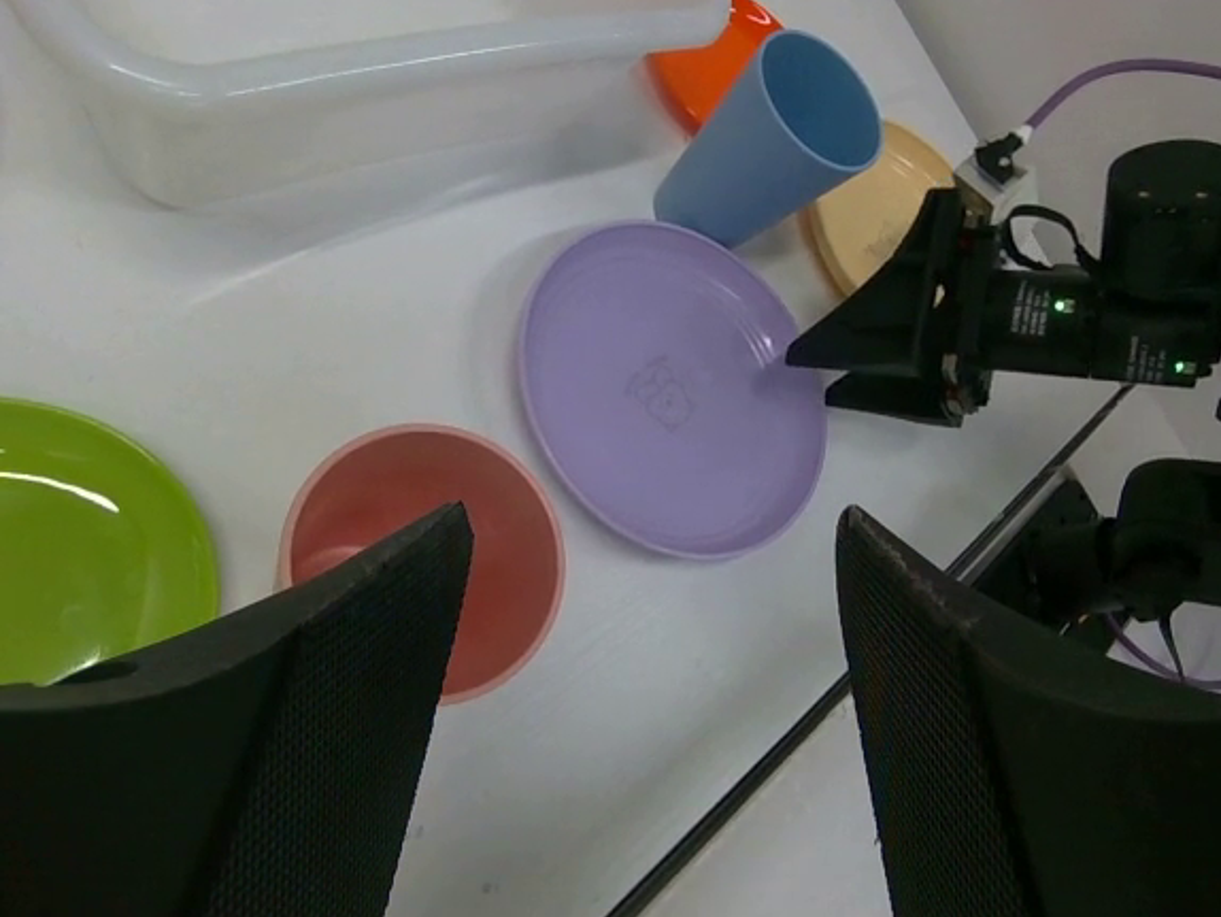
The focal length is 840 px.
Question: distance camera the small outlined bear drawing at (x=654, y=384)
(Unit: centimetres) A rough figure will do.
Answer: 48 centimetres

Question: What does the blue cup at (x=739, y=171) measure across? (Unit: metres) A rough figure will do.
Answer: 0.07 metres

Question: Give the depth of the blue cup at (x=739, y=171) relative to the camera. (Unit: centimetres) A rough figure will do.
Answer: 46 centimetres

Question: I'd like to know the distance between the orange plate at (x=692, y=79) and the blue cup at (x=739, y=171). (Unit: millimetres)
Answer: 147 millimetres

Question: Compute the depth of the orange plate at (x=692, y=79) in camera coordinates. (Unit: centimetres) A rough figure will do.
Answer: 57 centimetres

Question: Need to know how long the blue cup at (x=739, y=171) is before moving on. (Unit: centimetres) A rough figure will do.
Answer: 12 centimetres

